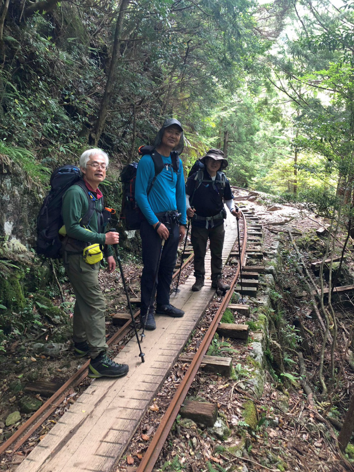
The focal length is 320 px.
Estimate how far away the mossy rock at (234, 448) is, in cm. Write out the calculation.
Opposite edges: (225, 447), (245, 447)
Physical size: about 18.0 cm
Size in pixels = 245 - 225 = 20 px
Distance = focal length * physical size / size in pixels = 320 * 18.0 / 20 = 288.0 cm
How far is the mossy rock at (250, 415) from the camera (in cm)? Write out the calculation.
Opposite edges: (249, 400), (251, 429)
Physical size: about 31.2 cm
Size in pixels = sqrt((251 - 249)^2 + (429 - 400)^2) = 29 px
Distance = focal length * physical size / size in pixels = 320 * 31.2 / 29 = 344.3 cm
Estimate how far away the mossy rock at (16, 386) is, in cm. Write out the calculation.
Opposite edges: (12, 393), (24, 383)
Physical size: about 17.4 cm
Size in pixels = sqrt((24 - 12)^2 + (393 - 383)^2) = 16 px
Distance = focal length * physical size / size in pixels = 320 * 17.4 / 16 = 348.0 cm
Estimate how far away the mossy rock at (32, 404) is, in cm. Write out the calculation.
Opposite edges: (18, 403), (42, 403)
Physical size: about 24.7 cm
Size in pixels = 42 - 18 = 24 px
Distance = focal length * physical size / size in pixels = 320 * 24.7 / 24 = 329.3 cm
